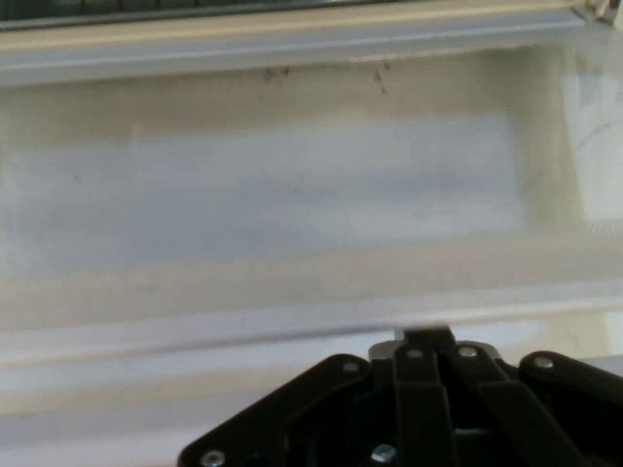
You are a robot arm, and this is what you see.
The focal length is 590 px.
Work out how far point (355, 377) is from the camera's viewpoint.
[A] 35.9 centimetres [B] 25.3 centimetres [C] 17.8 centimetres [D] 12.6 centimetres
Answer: D
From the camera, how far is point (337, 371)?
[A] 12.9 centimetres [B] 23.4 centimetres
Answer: A
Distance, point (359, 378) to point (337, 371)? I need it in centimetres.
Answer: 0.6 centimetres
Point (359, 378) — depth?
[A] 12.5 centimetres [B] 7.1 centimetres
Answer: A
